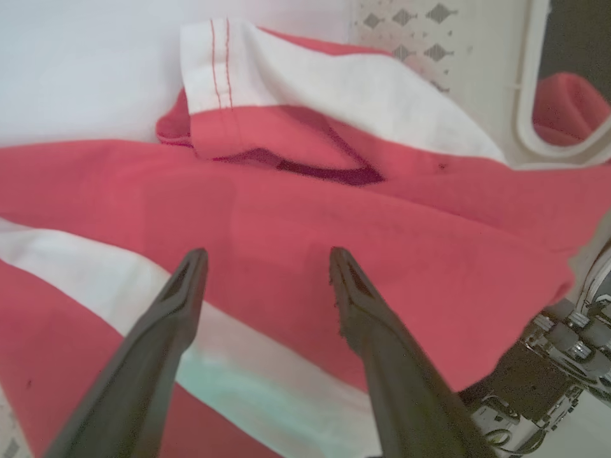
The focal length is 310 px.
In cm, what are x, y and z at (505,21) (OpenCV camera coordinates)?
(6.5, -6.8, 10.1)

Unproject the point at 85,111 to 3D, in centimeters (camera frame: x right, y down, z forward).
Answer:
(-9.4, -5.1, 12.2)

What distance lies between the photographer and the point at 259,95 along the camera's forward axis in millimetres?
124

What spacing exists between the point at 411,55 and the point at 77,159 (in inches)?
5.59

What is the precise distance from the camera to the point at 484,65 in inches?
4.36

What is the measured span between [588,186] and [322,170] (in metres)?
0.094

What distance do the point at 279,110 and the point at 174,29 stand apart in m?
0.057

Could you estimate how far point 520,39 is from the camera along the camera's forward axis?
0.101 meters

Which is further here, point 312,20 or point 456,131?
point 312,20

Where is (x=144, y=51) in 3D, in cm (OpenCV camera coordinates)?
(-6.7, -7.5, 12.2)

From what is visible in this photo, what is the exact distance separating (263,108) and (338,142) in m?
0.034

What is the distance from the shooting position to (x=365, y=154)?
0.124m

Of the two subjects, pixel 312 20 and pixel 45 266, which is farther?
pixel 312 20

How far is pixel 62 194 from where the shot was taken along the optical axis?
0.119m

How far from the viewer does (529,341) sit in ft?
0.999

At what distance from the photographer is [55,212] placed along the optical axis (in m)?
0.120

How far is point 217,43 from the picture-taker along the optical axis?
0.400 feet

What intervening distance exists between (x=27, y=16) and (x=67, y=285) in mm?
103

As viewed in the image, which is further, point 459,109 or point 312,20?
point 312,20

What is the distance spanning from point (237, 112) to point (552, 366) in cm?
34.3

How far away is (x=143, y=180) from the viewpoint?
124 mm
